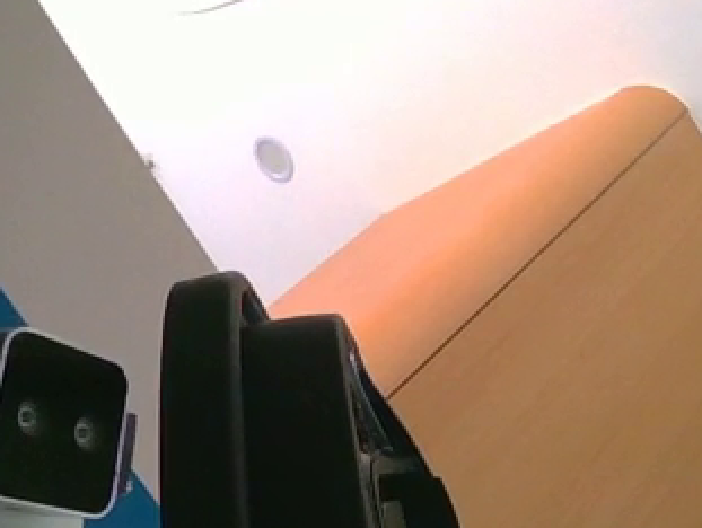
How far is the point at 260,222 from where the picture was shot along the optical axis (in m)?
2.61

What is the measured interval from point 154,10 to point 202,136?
368mm

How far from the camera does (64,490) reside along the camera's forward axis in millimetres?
205

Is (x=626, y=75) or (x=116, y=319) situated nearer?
(x=116, y=319)

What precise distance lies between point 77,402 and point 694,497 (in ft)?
4.55

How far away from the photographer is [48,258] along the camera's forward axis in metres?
0.74

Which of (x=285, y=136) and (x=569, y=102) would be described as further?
(x=285, y=136)

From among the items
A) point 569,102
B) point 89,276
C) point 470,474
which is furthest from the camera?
point 569,102

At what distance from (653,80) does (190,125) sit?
1.37m

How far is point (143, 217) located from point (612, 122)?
1031 millimetres

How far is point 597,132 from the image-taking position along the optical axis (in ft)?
5.23

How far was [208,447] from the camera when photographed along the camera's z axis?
0.10m

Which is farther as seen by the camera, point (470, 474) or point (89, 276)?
point (470, 474)

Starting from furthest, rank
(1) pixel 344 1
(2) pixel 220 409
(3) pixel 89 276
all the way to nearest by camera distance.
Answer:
(1) pixel 344 1, (3) pixel 89 276, (2) pixel 220 409

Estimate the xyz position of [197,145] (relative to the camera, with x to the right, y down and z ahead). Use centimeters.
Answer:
(-45.5, -34.8, 263.9)

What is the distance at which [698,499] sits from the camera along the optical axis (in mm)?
1427

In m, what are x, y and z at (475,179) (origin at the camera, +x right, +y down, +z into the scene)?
(0.238, -0.162, 1.831)

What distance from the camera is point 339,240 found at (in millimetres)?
2418

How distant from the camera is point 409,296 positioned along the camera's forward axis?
127.1 centimetres

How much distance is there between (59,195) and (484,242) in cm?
73.9

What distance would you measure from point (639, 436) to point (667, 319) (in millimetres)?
211

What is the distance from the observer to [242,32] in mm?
2307

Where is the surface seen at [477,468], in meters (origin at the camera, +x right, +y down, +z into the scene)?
(0.166, 0.271, 1.187)
